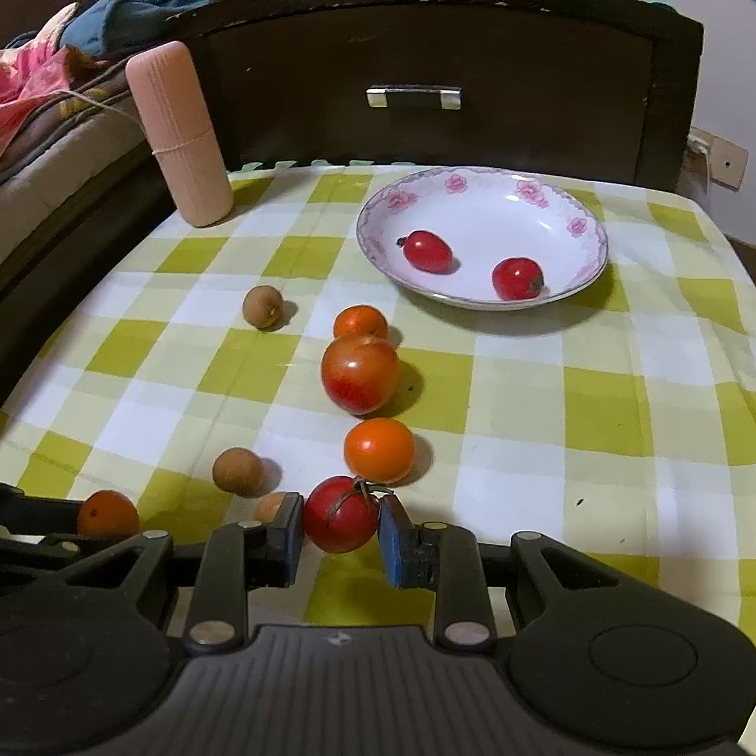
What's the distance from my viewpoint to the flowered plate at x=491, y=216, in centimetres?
31.9 cm.
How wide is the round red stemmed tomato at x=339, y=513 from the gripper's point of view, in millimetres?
24 mm.
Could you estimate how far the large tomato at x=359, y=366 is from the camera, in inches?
8.6 in.
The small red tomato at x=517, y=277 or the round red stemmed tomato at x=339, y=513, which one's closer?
The round red stemmed tomato.
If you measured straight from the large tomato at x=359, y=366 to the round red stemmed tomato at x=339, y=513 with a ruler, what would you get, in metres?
0.100 m.
